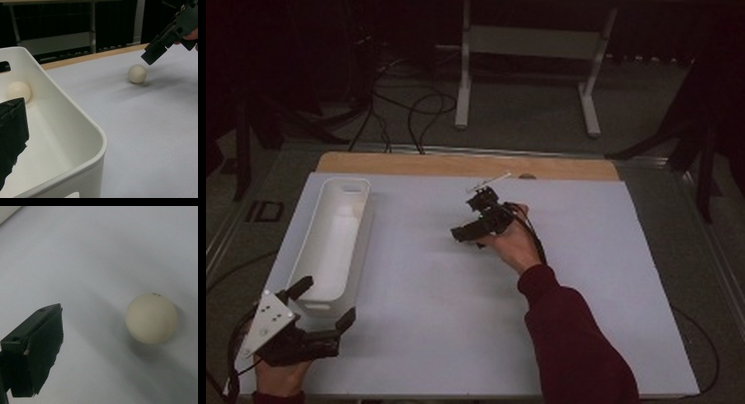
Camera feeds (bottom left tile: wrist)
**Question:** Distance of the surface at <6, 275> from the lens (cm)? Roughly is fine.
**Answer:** 21 cm

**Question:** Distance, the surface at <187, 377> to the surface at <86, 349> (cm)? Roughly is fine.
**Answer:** 9 cm

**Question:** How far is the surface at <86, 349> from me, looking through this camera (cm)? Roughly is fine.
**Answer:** 16 cm

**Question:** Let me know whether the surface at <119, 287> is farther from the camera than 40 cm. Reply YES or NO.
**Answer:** NO

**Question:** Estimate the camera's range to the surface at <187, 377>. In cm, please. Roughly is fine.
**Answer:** 14 cm

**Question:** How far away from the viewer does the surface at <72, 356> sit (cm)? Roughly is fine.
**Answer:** 16 cm

